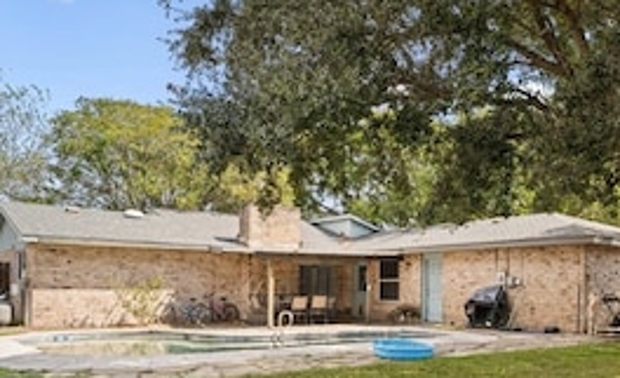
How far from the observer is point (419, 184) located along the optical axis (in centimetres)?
1682

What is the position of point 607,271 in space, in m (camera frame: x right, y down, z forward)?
(7.27, 1.98, 16.20)

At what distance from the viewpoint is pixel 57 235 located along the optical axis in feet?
60.5

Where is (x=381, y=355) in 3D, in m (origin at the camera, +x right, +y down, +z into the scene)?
(1.17, 2.69, 11.13)

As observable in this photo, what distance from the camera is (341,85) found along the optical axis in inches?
323

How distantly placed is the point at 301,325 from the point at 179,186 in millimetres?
14860

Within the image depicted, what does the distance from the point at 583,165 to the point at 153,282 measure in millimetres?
14823

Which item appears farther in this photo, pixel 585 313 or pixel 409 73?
pixel 585 313

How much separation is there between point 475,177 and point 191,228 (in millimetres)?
12126

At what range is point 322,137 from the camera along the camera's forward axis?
9.84m

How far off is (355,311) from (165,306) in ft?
20.5

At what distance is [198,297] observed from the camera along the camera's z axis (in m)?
20.8

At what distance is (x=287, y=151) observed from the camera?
9.17 meters

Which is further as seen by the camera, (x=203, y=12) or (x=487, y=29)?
(x=203, y=12)

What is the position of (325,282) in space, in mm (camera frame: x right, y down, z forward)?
(579, 3114, 23183)

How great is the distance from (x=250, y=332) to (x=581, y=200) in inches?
386

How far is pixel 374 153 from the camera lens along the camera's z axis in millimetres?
10942

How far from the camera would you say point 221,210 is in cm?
3533

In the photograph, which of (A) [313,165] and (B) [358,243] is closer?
(A) [313,165]

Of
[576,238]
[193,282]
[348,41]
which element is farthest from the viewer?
[193,282]

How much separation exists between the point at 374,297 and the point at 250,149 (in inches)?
550

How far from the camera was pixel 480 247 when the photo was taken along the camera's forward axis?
1795 cm

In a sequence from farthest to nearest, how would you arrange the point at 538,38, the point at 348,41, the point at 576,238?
the point at 576,238 > the point at 538,38 > the point at 348,41
